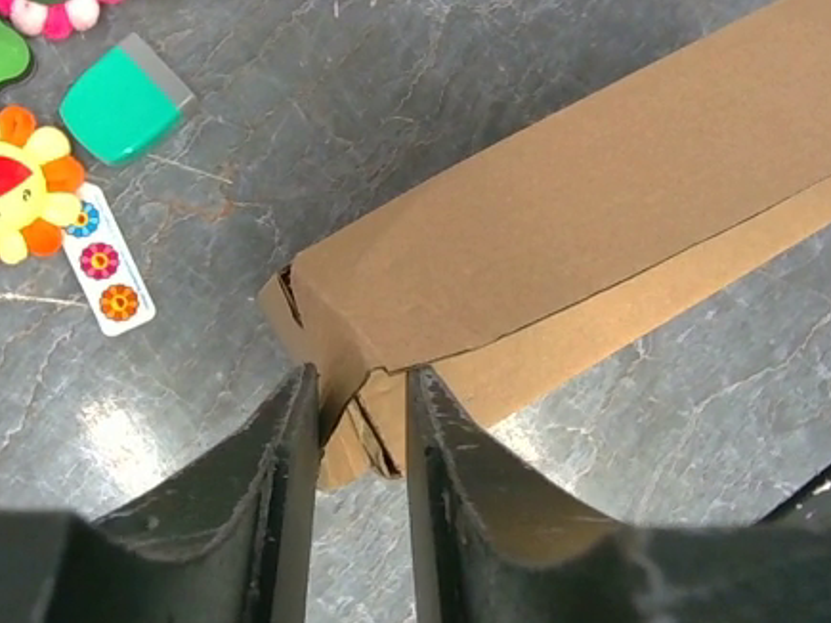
When the box and the green highlighter at pixel (x=127, y=102) are compared by distance to the camera, the closer is the box.
Measured across, the green highlighter at pixel (x=127, y=102) comes to 5 cm.
The segment joining the green highlighter at pixel (x=127, y=102) and the box at pixel (x=556, y=245) has a length of 23 cm.
